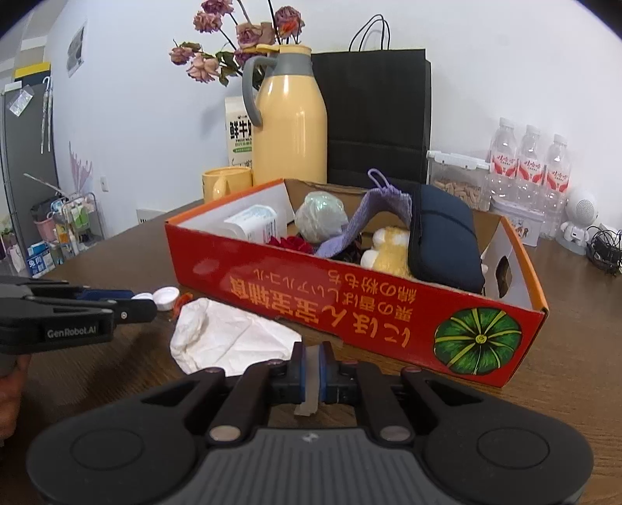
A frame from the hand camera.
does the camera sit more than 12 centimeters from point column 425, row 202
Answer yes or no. Yes.
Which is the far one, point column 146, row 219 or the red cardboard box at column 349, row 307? My answer is point column 146, row 219.
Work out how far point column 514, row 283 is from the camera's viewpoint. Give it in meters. Roughly 0.201 meters from the viewpoint.
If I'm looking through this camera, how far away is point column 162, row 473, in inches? Point column 162, row 473 sits about 1.5 inches away.
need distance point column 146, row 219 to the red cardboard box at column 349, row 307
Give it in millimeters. I get 1285 millimeters.
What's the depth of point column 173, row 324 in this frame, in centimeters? It's 23.6 centimeters away.
